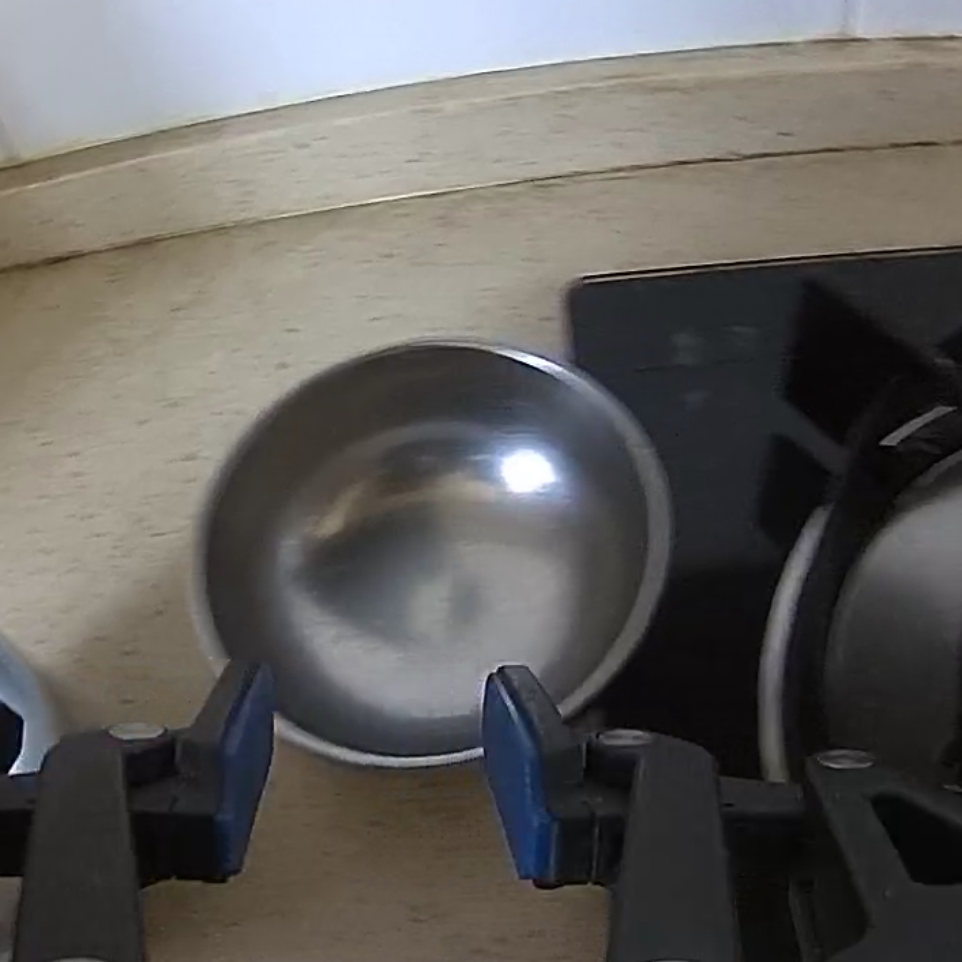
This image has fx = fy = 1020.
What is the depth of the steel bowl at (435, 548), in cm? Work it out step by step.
Physical size ≈ 11.4 cm
Edges: (195, 562), (669, 544)
Size in the image = √((669 − 195)² + (562 − 544)²) = 474 px
Distance from the camera = focal length × physical size / size in the image = 1020 × 11.4 / 474 = 24.5 cm
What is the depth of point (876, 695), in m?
0.235
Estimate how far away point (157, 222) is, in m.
0.395
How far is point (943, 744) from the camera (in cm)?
22.3
